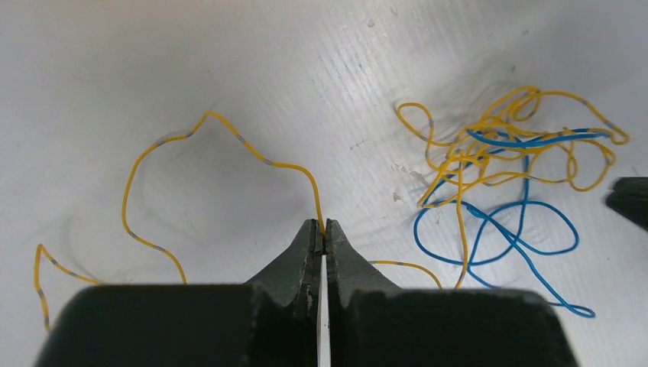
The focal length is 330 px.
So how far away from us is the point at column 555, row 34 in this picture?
163 mm.
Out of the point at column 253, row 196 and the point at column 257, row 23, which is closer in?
The point at column 257, row 23.
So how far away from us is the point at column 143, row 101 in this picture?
156 mm.
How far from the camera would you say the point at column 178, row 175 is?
168 mm.
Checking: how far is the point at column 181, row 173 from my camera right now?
168 mm.
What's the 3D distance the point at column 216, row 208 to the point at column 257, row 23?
92 mm.
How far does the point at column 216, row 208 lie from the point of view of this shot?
176 mm.
